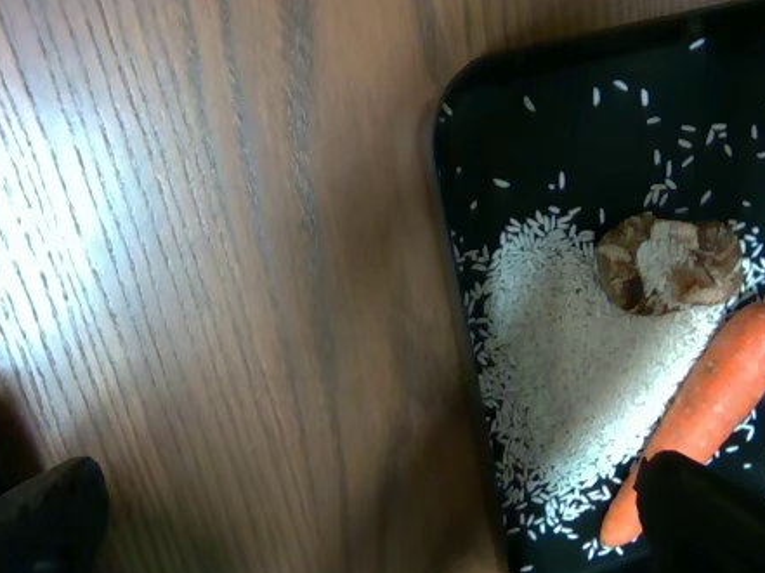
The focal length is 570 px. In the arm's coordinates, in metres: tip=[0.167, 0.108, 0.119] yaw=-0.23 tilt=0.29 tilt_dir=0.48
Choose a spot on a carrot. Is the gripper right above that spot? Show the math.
Carrot: pixel (753, 349)
Spot straight below the gripper: (295, 282)
Gap right in the picture ≈ 0.191 m
Gap up in the picture ≈ -0.030 m
Picture right, in the arm's axes = (cos(yaw), sin(yaw)) = (cos(-0.23), sin(-0.23)) = (0.974, -0.228)
Picture up, in the arm's axes = (-sin(yaw), cos(yaw)) = (0.228, 0.974)
Move = gap right × picture right + gap up × picture up = 0.191 × (0.974, -0.228) + (-0.030) × (0.228, 0.974) = (0.179, -0.073) m
Target = tip + move = (0.167, 0.108) + (0.179, -0.073) = (0.346, 0.035) m
Length of the move = √(0.179² + (-0.073)²) = 0.193 m
Lined up (within 0.02 m)? 0.193 ≥ 0.02, so no
